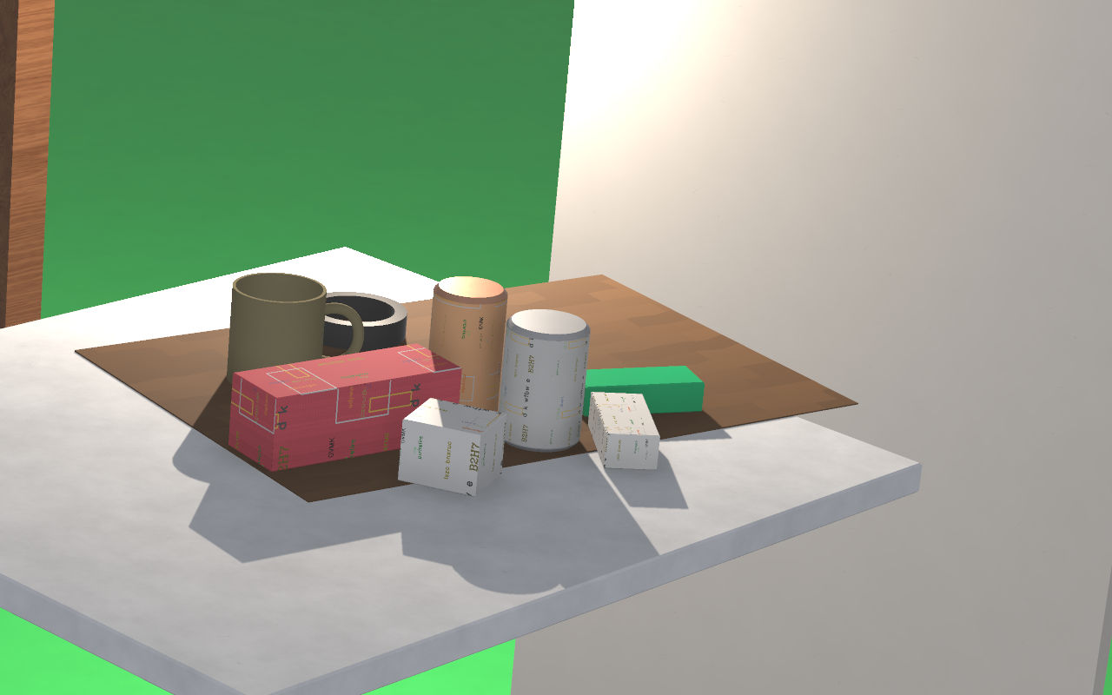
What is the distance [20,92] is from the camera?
14.585 ft

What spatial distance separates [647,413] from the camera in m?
3.220

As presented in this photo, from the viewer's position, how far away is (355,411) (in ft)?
10.264

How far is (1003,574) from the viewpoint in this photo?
3645 millimetres

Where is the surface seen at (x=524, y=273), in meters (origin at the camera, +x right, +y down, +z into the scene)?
(-0.051, -0.120, 5.882)

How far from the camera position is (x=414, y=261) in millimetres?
5887

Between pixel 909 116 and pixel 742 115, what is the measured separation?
21.4 cm

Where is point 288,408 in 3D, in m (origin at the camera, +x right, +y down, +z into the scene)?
(-0.226, 0.052, 3.083)

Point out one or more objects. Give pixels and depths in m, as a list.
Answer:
- mug [281,321]: 3.249 m
- block [651,384]: 3.303 m

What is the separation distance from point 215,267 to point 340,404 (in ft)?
8.810

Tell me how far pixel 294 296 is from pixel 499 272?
2.555m

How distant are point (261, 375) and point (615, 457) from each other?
1.037ft

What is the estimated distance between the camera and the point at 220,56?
274.92 inches

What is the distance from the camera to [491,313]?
126.18 inches

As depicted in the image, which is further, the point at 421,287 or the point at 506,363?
the point at 421,287

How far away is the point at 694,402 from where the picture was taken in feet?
10.907

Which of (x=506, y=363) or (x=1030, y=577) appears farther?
(x=1030, y=577)

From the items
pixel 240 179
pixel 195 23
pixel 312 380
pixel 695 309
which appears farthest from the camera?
pixel 195 23
